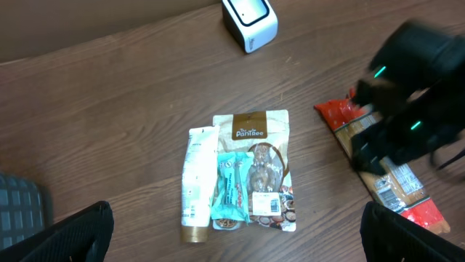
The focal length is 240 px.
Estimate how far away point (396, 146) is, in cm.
32.2
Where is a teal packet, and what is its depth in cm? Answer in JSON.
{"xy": [229, 208], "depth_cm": 42.1}
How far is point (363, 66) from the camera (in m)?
0.545
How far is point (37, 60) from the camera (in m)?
0.556
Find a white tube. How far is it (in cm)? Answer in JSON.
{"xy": [199, 170], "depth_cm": 44.6}
